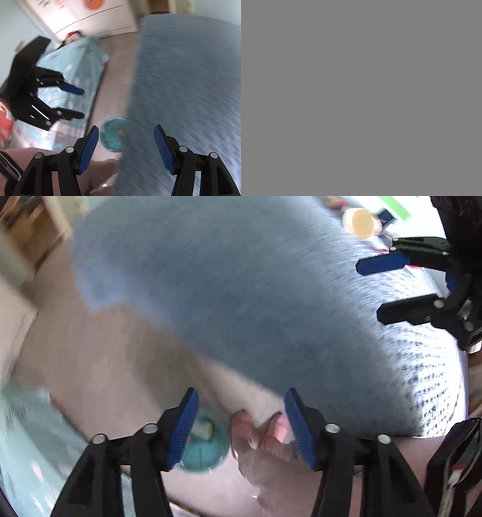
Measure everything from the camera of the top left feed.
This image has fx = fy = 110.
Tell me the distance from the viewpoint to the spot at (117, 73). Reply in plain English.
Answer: The range from the camera to the spot at (117, 73) is 131.1 centimetres.
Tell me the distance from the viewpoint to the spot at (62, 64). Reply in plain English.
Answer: The range from the camera to the spot at (62, 64) is 102.1 centimetres.
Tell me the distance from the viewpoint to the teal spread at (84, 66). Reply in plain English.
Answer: The range from the camera to the teal spread at (84, 66) is 100.9 centimetres.
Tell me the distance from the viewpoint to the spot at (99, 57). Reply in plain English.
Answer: The range from the camera to the spot at (99, 57) is 120.0 centimetres.
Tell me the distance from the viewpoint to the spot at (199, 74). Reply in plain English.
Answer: The range from the camera to the spot at (199, 74) is 19.1 centimetres.
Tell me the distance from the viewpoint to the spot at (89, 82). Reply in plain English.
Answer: The range from the camera to the spot at (89, 82) is 107.3 centimetres.
